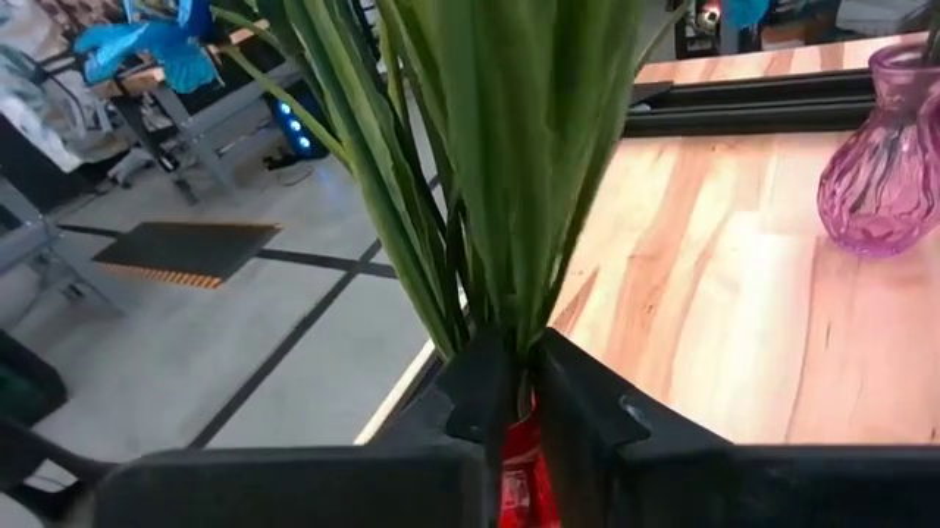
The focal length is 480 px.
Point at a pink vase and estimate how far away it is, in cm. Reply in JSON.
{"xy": [881, 154], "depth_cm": 24.6}
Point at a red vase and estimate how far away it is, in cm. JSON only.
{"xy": [517, 470], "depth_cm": 10.5}
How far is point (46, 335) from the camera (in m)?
2.442
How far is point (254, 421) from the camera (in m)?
1.500
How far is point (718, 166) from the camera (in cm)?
39.0
